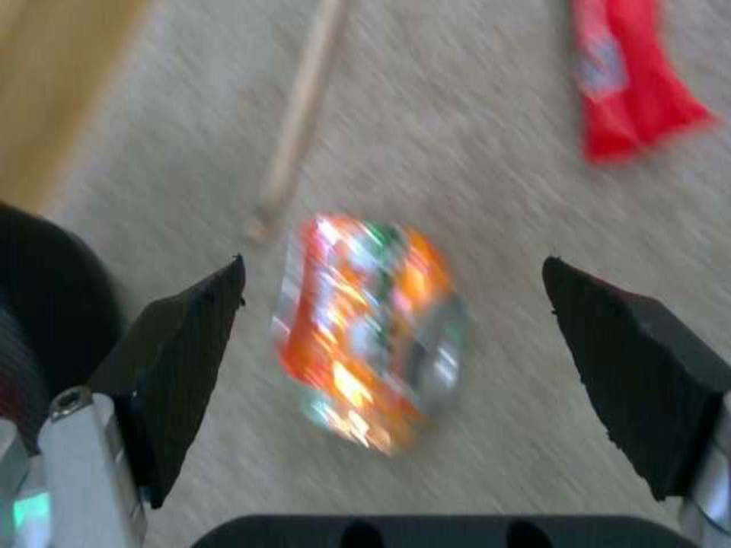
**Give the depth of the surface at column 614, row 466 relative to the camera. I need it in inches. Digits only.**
6.8

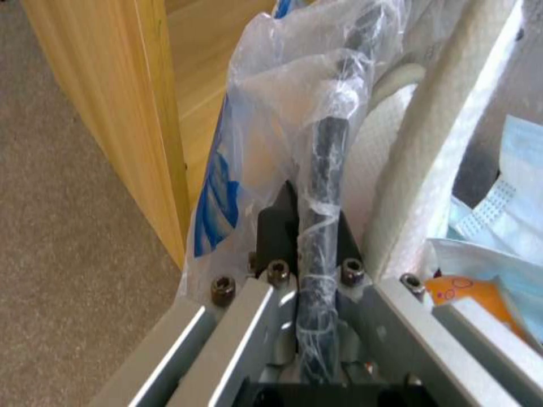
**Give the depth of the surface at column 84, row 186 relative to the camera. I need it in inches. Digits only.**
16.4

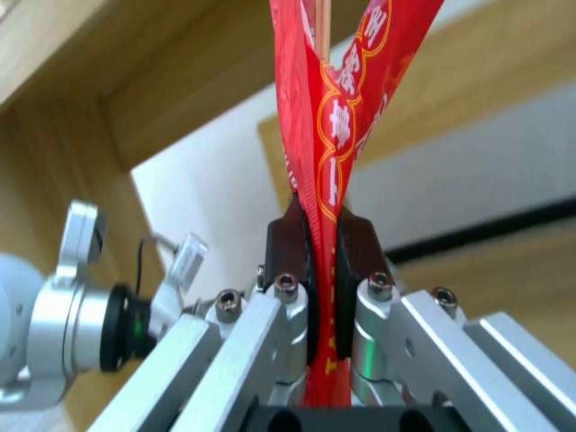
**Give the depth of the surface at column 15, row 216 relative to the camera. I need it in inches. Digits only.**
26.7

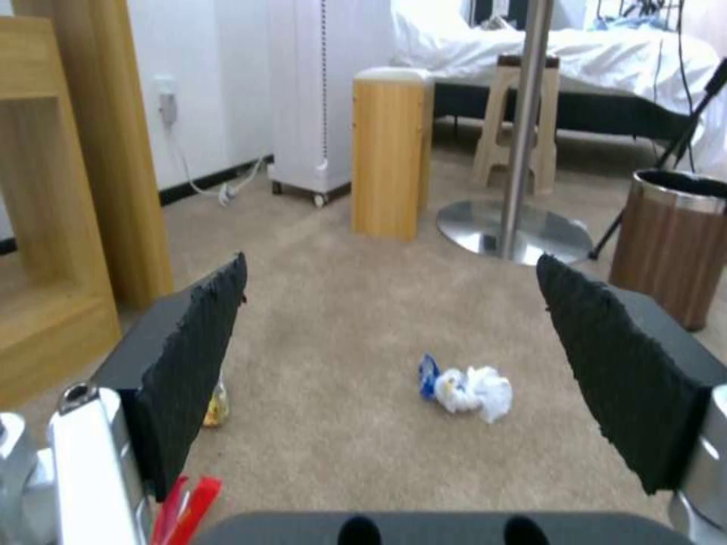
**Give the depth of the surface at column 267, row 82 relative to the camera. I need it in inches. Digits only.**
80.3

